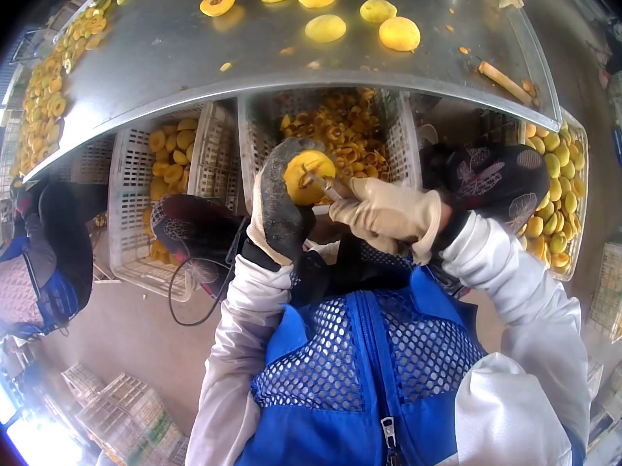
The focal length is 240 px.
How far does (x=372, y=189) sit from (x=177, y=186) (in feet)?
2.264

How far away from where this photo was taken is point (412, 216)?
0.227 metres

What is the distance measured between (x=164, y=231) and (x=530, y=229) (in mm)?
828

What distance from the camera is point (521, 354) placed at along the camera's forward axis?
15.5cm

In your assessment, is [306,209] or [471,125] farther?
[471,125]

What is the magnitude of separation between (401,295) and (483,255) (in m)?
0.099

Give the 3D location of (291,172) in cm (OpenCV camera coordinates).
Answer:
(-2.3, -7.0, 27.6)

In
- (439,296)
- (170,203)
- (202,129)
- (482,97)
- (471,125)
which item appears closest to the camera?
(439,296)

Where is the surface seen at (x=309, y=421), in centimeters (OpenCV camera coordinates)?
(-0.3, 14.7, 14.7)

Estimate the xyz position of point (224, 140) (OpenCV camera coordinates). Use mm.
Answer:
(-244, -260, 616)

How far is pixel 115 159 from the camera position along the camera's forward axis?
1.728 ft

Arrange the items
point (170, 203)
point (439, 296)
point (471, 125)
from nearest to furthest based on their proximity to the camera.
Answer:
1. point (439, 296)
2. point (170, 203)
3. point (471, 125)

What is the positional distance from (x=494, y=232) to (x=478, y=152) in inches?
10.27

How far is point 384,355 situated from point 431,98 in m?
0.428

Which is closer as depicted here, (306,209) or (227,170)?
(306,209)

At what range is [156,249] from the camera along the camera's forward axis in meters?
0.695

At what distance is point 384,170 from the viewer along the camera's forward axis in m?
0.645

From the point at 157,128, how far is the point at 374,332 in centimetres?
89.3

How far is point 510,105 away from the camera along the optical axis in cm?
23.4

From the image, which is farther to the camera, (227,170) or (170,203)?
(227,170)

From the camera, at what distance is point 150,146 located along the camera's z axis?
66.5 cm

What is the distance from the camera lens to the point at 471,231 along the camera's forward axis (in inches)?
8.11

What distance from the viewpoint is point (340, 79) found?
265 millimetres
